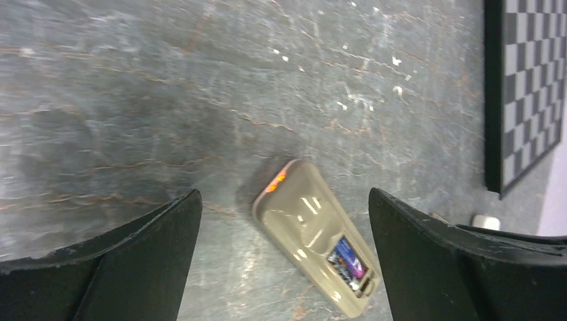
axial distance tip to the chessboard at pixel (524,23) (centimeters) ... 29
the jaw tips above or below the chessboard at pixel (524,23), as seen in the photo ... below
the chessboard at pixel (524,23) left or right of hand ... right
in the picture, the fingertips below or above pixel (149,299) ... above
